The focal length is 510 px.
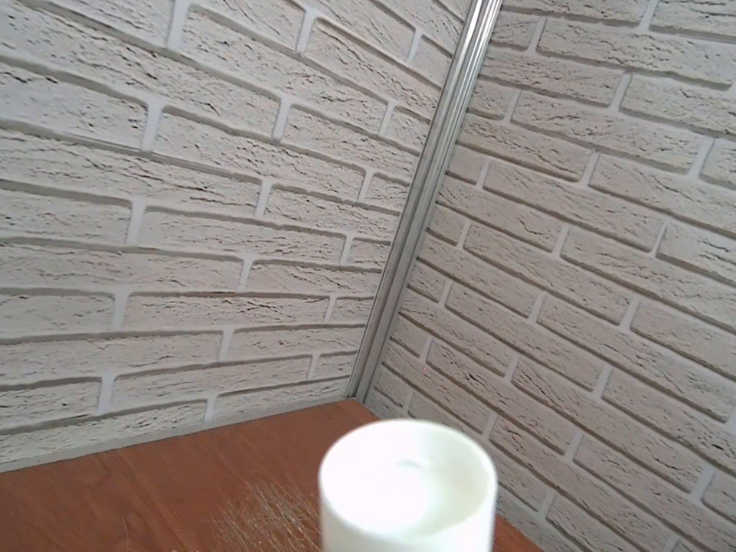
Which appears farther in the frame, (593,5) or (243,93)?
(593,5)

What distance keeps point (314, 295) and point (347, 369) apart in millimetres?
172

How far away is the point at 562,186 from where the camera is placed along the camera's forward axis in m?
0.693

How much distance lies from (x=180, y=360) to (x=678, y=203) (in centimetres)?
63.0

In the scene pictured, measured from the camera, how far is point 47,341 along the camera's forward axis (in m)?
0.537

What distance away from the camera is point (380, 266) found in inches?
33.58

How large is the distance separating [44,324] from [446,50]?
1.987 ft

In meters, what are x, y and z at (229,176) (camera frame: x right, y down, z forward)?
(-0.156, -0.103, 0.612)

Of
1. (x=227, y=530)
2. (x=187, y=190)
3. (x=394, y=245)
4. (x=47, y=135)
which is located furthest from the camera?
(x=394, y=245)

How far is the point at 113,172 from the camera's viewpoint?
0.526 m

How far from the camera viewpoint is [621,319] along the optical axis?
0.635 m

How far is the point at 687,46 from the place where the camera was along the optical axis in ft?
1.953

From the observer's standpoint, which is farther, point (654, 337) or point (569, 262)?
point (569, 262)

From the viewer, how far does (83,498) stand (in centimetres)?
50.5

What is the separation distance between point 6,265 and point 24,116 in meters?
0.125

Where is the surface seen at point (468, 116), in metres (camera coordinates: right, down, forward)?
(0.156, -0.224, 0.797)

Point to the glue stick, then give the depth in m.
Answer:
(407, 530), 0.061 m

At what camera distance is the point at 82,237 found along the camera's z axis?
1.728 feet
